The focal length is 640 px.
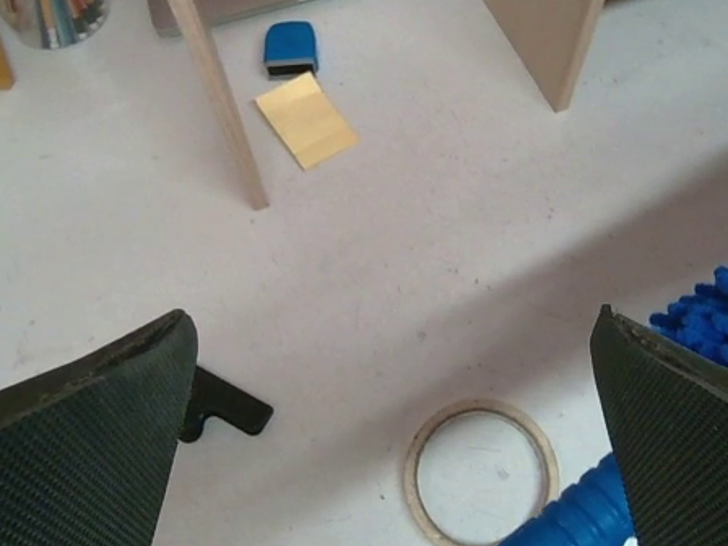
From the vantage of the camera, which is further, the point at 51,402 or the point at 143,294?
the point at 143,294

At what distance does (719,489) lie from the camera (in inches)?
3.55

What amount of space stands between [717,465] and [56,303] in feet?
1.485

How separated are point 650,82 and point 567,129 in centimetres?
8.8

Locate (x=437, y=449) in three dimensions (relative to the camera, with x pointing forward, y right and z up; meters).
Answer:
(0.395, 0.046, -0.108)

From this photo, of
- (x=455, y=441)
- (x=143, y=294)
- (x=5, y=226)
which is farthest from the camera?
(x=5, y=226)

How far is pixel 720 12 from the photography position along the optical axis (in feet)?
1.751

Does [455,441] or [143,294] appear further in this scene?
[143,294]

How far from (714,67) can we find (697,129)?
2.75 inches

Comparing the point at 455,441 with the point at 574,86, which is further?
the point at 574,86

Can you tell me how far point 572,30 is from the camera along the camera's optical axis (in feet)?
1.408

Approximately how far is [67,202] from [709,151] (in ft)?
1.616

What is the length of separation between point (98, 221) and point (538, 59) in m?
0.362

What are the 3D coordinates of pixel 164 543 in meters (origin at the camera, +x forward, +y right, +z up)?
(0.385, -0.116, -0.158)

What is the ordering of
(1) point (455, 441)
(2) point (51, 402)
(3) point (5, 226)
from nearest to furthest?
(2) point (51, 402), (1) point (455, 441), (3) point (5, 226)

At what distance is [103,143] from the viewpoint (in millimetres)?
514

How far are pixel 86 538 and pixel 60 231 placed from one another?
0.427m

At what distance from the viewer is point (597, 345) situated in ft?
0.474

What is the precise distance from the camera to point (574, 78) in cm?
46.4

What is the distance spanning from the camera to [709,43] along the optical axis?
0.520m

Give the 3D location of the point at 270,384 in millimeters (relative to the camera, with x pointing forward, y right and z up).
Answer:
(421, -60, -72)

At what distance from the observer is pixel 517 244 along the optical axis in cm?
45.1

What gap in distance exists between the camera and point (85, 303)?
0.455 meters
